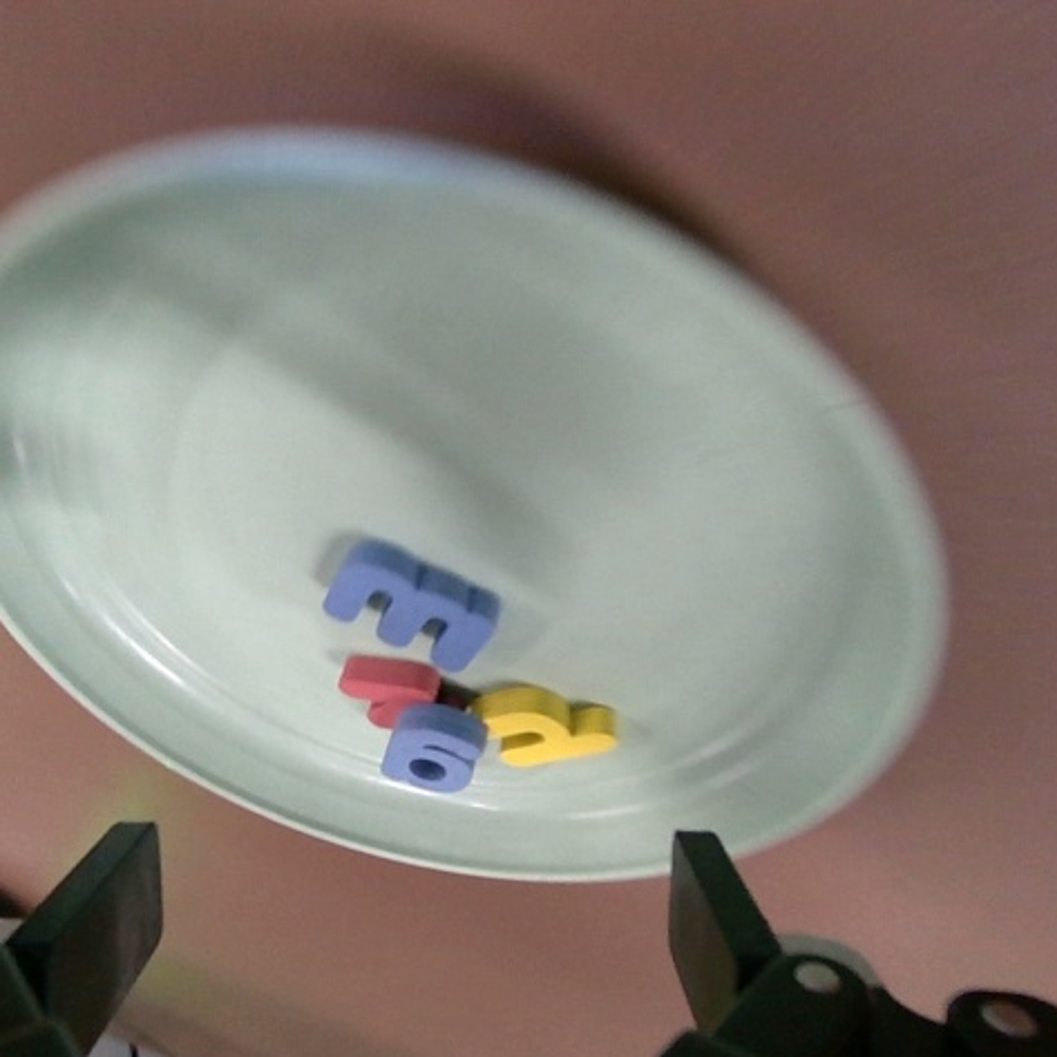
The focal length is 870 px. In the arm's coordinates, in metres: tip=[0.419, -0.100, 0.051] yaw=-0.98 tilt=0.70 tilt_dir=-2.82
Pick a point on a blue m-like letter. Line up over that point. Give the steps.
Blue m-like letter: at (407, 604)
Spot straight below the gripper: (472, 668)
Offset right in the picture ≈ -0.014 m
Offset up in the picture ≈ 0.018 m
Picture right, in the arm's axes = (cos(yaw), sin(yaw)) = (cos(-0.98), sin(-0.98)) = (0.557, -0.830)
Picture up, in the arm's axes = (-sin(yaw), cos(yaw)) = (0.830, 0.557)
Move = offset right * picture right + offset up * picture up = -0.014 * (0.557, -0.830) + 0.018 * (0.830, 0.557) = (0.007, 0.022) m
Target = tip + move = (0.419, -0.100) + (0.007, 0.022) = (0.426, -0.078) m
Distance to move = sqrt(0.007^2 + 0.022^2) = 0.023 m
Lined up to begin with (within 0.02 m)? 0.023 >= 0.02, so no
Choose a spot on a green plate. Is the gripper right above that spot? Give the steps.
Green plate: at (421, 358)
Spot straight below the gripper: (472, 668)
Offset right in the picture ≈ -0.008 m
Offset up in the picture ≈ 0.078 m
Picture right, in the arm's axes = (cos(yaw), sin(yaw)) = (cos(-0.98), sin(-0.98)) = (0.557, -0.830)
Picture up, in the arm's axes = (-sin(yaw), cos(yaw)) = (0.830, 0.557)
Move = offset right * picture right + offset up * picture up = -0.008 * (0.557, -0.830) + 0.078 * (0.830, 0.557) = (0.060, 0.050) m
Target = tip + move = (0.419, -0.100) + (0.060, 0.050) = (0.479, -0.050) m
Distance to move = sqrt(0.060^2 + 0.050^2) = 0.078 m
Lined up (within 0.02 m)? 0.078 >= 0.02, so no
